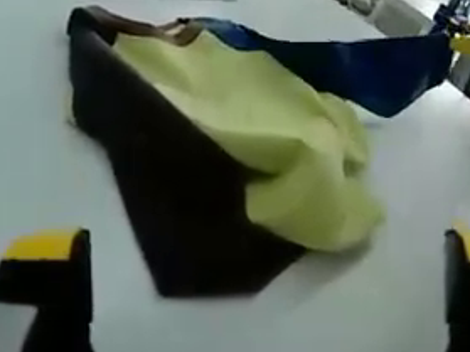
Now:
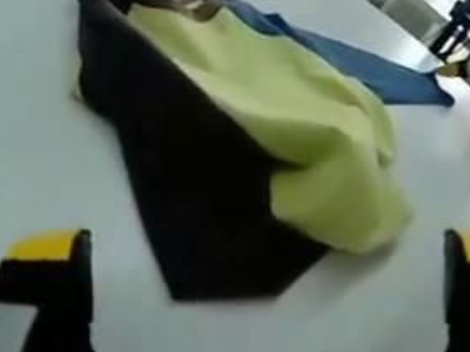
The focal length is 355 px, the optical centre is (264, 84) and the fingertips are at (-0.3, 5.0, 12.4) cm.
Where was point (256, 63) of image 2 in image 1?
[232, 82]
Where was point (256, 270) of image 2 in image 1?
[238, 269]
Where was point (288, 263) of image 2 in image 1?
[269, 263]
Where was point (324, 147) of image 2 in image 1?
[291, 157]
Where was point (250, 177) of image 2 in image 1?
[229, 186]
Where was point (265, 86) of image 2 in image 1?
[239, 104]
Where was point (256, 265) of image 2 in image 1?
[240, 264]
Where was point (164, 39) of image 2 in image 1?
[146, 66]
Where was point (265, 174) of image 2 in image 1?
[240, 183]
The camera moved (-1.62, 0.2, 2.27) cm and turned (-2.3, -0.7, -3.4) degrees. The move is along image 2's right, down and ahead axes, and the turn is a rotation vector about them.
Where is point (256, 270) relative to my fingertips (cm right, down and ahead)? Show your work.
Match in image 1: (238, 269)
Lens distortion: too large to triangulate
Estimated depth ≈ 16.3 cm
Right of the camera ≈ -0.4 cm
Down from the camera ≈ 9.5 cm
Offset = (right, down, depth) - fingertips = (-0.4, 9.5, 16.3) - (-0.3, 5.0, 12.4) = (-0.1, 4.5, 3.9) cm
Between the fingers? no
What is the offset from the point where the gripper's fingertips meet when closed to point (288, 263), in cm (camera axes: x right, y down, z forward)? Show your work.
Match in image 1: (269, 263)
Lens distortion: too large to triangulate
Estimated depth ≈ 17.4 cm
Right of the camera ≈ 1.3 cm
Down from the camera ≈ 9.7 cm
Offset = (right, down, depth) - fingertips = (1.3, 9.7, 17.4) - (-0.3, 5.0, 12.4) = (1.6, 4.7, 5.0) cm
Between the fingers? no
